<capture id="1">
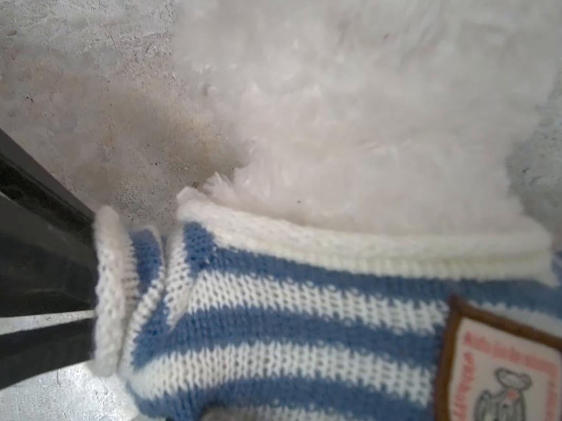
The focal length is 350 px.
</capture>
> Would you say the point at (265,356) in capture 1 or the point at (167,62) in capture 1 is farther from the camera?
point at (167,62) in capture 1
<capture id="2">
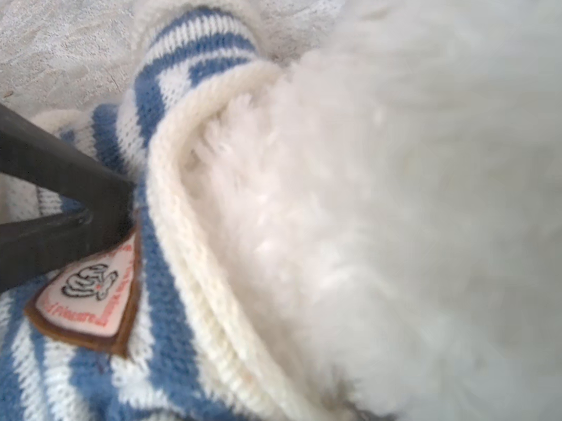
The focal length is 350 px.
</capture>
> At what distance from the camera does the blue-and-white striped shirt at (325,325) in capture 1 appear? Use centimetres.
8.5
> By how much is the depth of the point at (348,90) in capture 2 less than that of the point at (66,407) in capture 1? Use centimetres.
8.5
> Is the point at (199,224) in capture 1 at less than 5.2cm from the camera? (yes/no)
no
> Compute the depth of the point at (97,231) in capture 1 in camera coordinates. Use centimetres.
8.9
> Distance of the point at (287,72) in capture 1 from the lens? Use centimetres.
10.9
